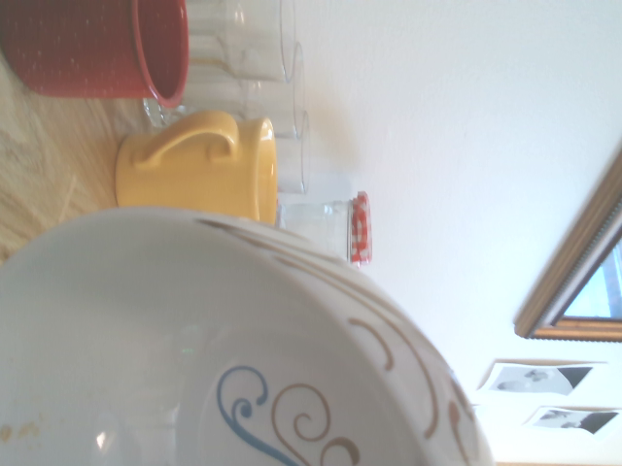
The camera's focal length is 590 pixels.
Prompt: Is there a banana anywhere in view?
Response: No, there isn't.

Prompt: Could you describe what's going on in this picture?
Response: The view is turned sideways and shows a white bowl with blue and brown swirls close to the camera. Behind it, a yellow mug, a speckled red mug, clear glasses and a jar with a red-checked lid stand on a wooden surface. A framed item and two black-and-white pictures are on the pale wall.

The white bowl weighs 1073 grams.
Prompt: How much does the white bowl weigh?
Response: 1073 grams

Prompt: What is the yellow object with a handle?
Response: A mug

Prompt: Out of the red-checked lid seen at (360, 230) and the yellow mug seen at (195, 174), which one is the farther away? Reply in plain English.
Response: I think the red-checked lid.

